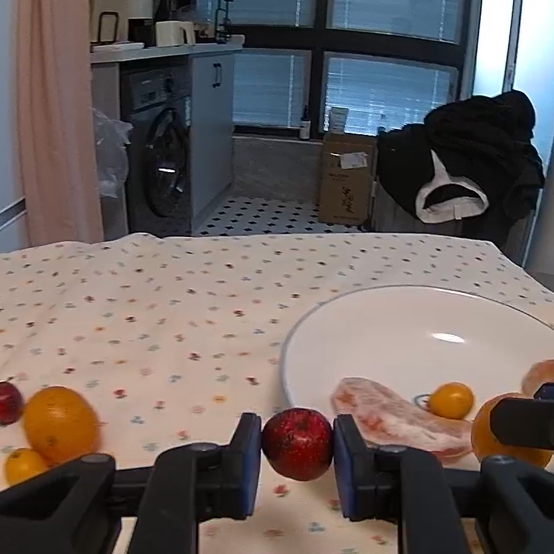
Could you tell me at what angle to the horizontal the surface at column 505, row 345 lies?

Approx. 39 deg

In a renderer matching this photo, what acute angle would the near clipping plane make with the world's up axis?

Approx. 27 deg

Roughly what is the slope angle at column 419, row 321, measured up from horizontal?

Approx. 39 deg

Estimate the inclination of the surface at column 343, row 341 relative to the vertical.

Approx. 53 deg

